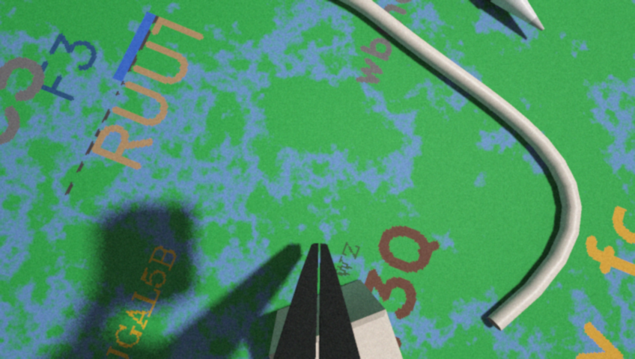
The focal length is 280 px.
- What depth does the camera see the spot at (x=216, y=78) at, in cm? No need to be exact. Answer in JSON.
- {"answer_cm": 13}
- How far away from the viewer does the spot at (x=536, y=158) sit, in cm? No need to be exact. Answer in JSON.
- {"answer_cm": 13}
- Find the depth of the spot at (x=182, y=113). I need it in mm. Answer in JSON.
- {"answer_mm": 125}
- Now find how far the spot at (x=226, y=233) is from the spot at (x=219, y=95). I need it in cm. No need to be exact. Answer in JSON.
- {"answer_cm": 6}
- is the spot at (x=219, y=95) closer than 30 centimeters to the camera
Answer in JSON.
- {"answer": true}
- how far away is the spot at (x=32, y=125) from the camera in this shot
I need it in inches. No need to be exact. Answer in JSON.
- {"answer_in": 5}
